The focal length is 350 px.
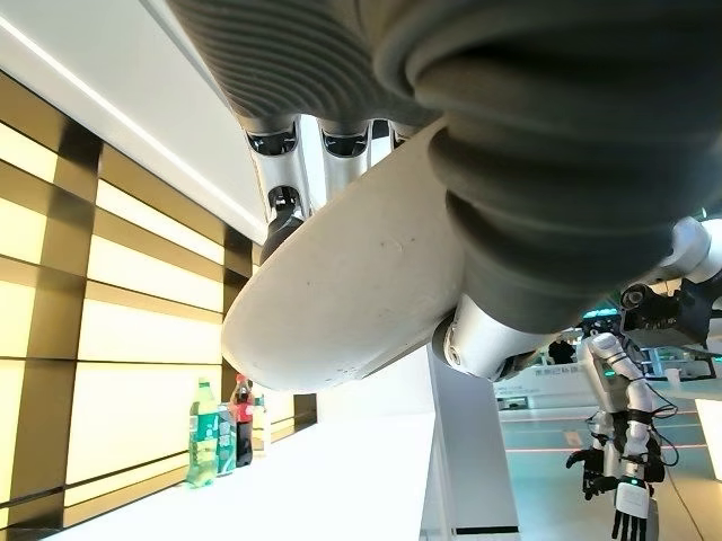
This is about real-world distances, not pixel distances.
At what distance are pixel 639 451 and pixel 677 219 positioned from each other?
0.973 m

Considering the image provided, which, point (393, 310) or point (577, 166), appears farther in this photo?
point (393, 310)

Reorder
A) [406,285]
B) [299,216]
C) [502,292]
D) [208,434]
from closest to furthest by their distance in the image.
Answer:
[502,292], [406,285], [299,216], [208,434]

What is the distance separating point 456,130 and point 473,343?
0.077 metres

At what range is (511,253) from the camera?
7.5cm

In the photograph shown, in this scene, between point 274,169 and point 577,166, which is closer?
point 577,166

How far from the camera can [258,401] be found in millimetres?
953

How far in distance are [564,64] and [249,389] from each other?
100.8cm

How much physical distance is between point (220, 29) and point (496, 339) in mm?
112

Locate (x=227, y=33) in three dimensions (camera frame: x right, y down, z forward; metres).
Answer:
(-0.033, -0.060, 0.081)

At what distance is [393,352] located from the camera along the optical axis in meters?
0.143

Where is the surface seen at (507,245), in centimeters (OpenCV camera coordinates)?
(3.0, -1.0, 7.5)

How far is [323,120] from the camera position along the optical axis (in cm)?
11.7

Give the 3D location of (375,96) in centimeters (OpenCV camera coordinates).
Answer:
(0.2, -5.5, 9.9)

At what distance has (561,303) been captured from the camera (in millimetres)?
83

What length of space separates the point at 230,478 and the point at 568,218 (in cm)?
94.4

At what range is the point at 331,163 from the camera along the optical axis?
147mm

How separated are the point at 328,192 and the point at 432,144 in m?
0.103

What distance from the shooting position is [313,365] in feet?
0.461

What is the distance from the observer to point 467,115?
0.063 metres

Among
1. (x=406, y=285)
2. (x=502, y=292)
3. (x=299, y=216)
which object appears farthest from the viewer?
(x=299, y=216)

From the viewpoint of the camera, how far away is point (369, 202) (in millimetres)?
112

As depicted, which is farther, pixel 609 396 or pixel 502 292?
pixel 609 396
